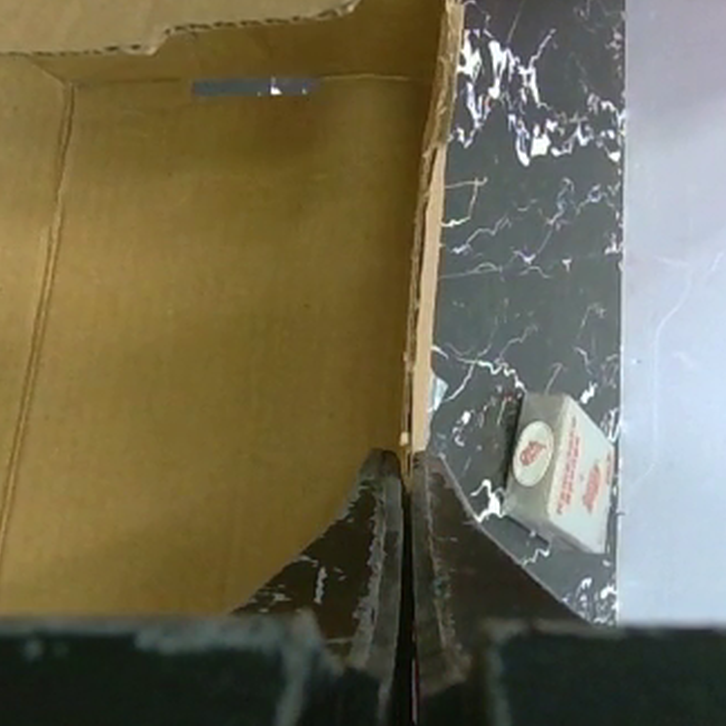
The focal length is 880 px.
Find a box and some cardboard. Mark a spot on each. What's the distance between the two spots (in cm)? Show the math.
Box: at (561, 462), depth ≈ 46.5 cm
Cardboard: at (63, 323), depth ≈ 19.3 cm
Gap across the image ≈ 16.6 cm
Depth gap = 46.5 − 19.3 = 27.2 cm
Distance = √(gap across the image² + depth gap²) = √(16.6² + 27.2²) = 31.9 cm
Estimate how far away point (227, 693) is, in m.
0.03
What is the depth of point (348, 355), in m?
0.18
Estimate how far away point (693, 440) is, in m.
0.66
